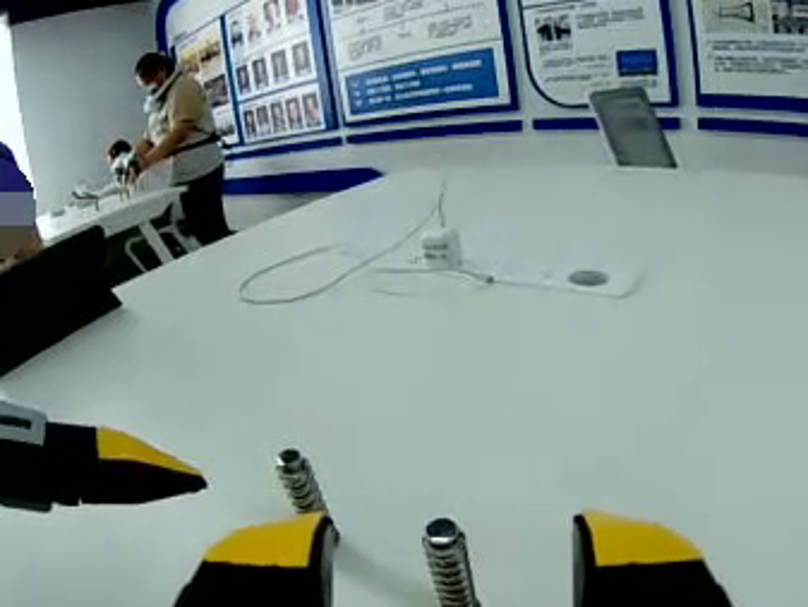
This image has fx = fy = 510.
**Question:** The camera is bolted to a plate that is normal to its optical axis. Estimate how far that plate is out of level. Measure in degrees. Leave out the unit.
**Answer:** 67

